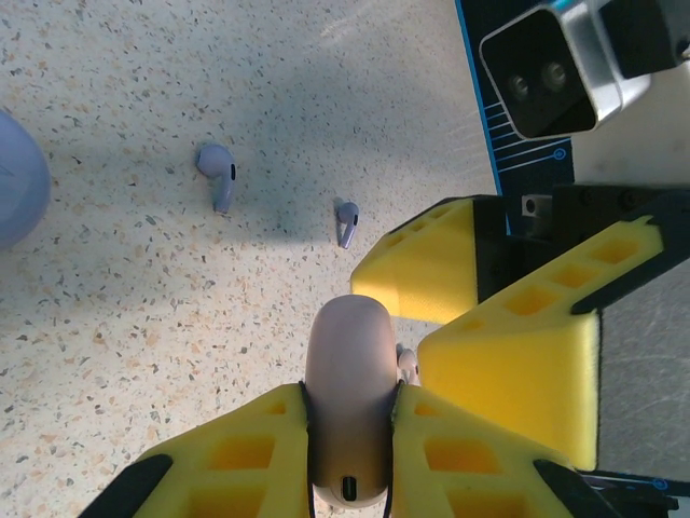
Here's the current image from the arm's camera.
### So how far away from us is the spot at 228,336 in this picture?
Around 198 millimetres

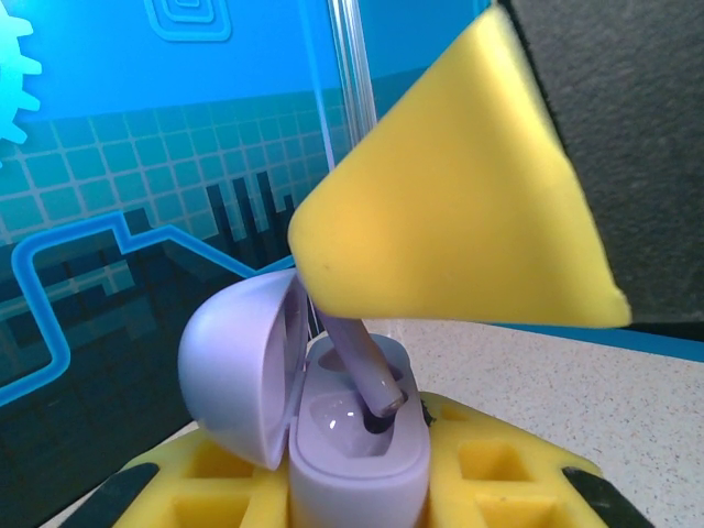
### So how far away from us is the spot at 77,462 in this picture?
Around 481 millimetres

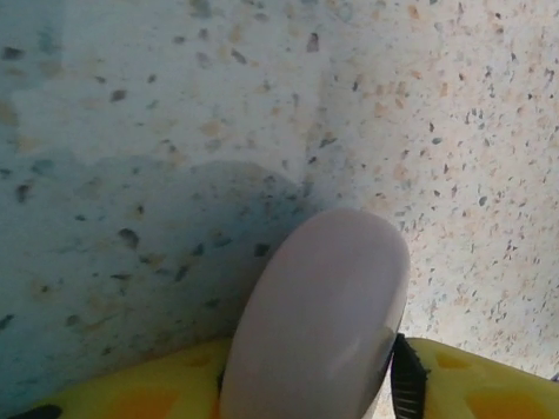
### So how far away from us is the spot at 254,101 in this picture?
Around 80 millimetres

